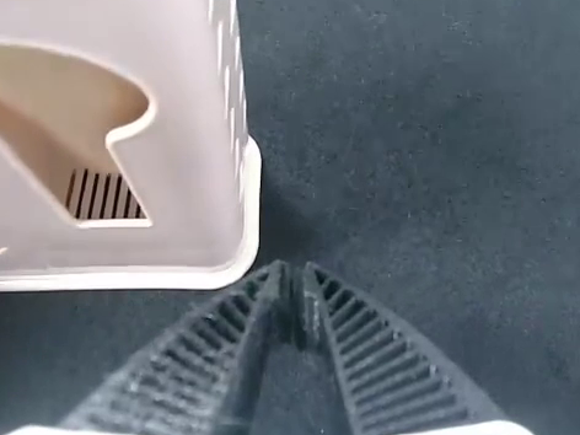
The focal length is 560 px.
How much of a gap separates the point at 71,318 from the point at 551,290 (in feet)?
0.55

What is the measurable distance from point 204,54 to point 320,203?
10.5 cm

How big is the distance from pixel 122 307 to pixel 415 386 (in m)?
0.13

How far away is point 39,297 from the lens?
7.88 inches

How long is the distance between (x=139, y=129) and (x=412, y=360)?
7.4cm

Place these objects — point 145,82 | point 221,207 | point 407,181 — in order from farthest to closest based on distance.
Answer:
point 407,181 > point 221,207 > point 145,82

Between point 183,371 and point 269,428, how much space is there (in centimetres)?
9.1

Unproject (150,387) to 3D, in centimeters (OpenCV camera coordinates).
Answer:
(-2.3, 2.8, 9.5)

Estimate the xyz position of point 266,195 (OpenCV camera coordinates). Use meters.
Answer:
(-0.009, -0.008, 0.215)

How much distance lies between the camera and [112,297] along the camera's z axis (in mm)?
199

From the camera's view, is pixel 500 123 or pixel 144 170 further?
pixel 500 123

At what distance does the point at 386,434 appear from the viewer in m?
0.09

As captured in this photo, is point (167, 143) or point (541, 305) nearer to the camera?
point (167, 143)

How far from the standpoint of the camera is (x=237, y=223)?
0.19 metres

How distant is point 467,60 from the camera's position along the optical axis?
0.24 metres

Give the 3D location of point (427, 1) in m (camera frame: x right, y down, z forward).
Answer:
(0.065, -0.102, 0.256)

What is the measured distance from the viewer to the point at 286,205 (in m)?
0.21

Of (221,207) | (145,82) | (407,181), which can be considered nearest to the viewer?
(145,82)

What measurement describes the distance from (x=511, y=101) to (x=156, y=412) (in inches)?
7.78

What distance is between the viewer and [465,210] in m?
0.21

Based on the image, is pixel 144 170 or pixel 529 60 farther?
pixel 529 60

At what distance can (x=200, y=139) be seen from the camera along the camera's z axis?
0.14 metres

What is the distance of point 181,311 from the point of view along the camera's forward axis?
0.20m
